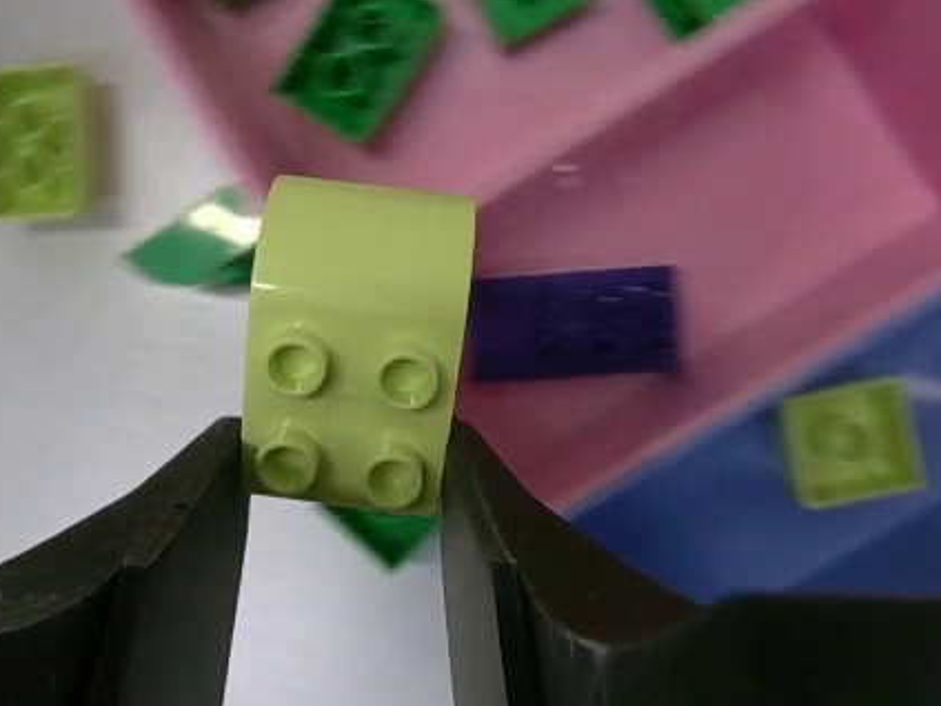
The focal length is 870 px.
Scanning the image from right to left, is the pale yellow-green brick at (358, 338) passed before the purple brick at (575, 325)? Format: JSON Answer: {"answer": "no"}
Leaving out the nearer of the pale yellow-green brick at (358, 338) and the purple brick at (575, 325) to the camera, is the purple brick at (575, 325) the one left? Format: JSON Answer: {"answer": "yes"}
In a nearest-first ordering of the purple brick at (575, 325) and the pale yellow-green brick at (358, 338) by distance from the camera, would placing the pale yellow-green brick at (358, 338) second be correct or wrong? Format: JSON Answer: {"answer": "wrong"}
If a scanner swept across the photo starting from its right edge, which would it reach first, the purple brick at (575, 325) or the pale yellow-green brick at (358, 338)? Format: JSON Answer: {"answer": "the purple brick"}
